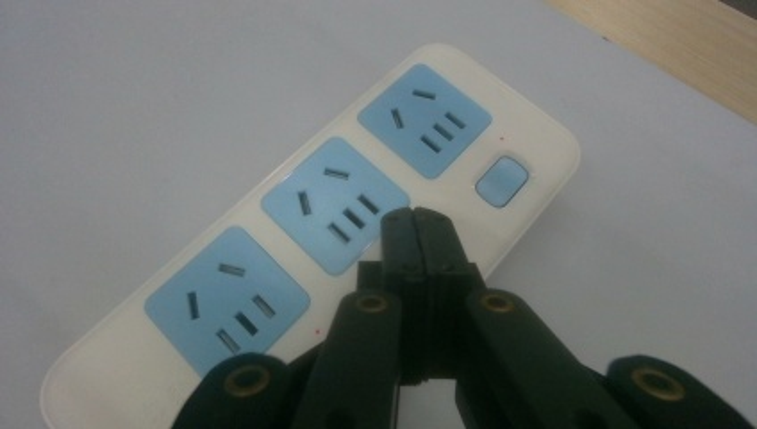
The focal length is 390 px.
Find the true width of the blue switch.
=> 1.1 cm
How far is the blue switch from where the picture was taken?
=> 12.4 cm
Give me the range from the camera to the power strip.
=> 12.7 cm
